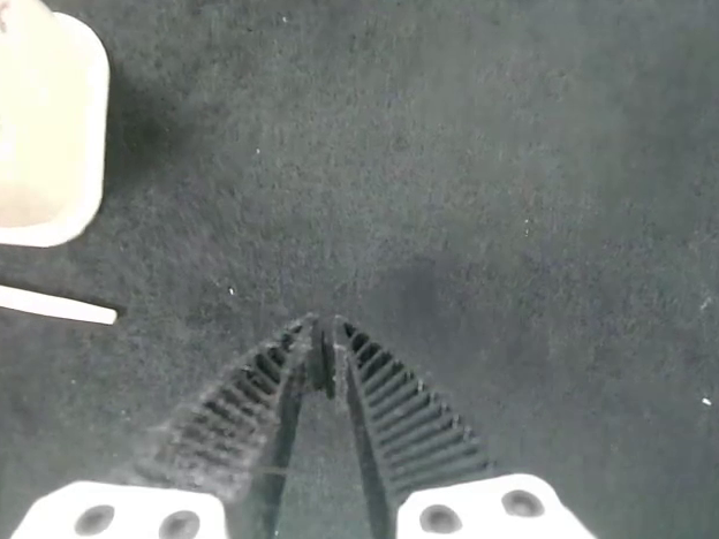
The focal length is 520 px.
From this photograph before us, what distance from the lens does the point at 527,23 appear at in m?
0.166

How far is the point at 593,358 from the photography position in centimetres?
16.5

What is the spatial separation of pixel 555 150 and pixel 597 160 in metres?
0.014

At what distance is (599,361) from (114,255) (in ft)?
0.504

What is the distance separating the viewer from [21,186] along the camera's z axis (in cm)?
15.4

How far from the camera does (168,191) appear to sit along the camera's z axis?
0.161 metres

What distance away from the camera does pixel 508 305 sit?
0.164 m

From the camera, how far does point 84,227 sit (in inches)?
6.26

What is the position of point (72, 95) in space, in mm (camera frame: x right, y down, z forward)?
(-87, -53, 158)

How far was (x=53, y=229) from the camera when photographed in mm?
157

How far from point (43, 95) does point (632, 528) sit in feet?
0.730

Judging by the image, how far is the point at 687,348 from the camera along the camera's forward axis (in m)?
0.166

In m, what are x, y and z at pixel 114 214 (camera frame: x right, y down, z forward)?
(-0.075, -0.017, 0.160)

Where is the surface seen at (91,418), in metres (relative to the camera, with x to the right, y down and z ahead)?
(-0.081, 0.045, 0.158)

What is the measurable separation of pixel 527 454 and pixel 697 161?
4.22 inches

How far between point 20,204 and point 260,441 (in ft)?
0.383

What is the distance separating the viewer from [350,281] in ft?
0.533

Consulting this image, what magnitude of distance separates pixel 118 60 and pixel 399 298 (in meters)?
0.114
